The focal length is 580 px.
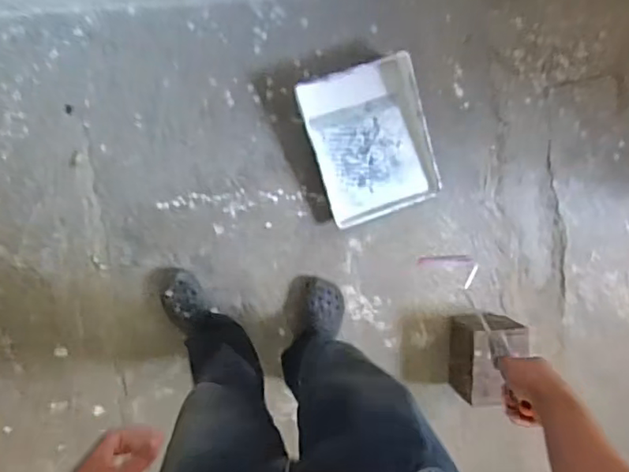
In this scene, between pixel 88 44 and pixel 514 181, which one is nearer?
pixel 88 44

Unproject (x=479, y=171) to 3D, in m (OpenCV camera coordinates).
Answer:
(0.413, -0.161, 1.449)

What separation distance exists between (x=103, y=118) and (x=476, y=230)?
92.7 cm

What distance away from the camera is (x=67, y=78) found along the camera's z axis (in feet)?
4.253

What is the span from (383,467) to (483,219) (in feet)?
3.260

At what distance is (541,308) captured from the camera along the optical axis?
151.8 centimetres

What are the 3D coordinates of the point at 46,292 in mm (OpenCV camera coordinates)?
(-612, 129, 1341)

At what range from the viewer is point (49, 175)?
130.8 centimetres

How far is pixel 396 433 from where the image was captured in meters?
0.647

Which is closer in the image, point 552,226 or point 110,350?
point 110,350

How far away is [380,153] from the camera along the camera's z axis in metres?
1.376

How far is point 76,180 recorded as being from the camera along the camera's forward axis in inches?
51.92

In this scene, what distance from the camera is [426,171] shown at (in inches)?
54.67

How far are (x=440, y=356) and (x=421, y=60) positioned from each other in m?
0.739

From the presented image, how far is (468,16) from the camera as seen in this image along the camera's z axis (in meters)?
1.368

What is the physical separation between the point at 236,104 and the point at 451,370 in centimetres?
84.6

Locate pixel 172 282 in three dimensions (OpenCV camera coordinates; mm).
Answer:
(-323, 107, 1326)

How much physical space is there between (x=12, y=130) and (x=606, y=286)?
4.962 feet

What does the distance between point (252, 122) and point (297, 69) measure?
16.4 cm

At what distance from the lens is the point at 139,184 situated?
4.382 feet
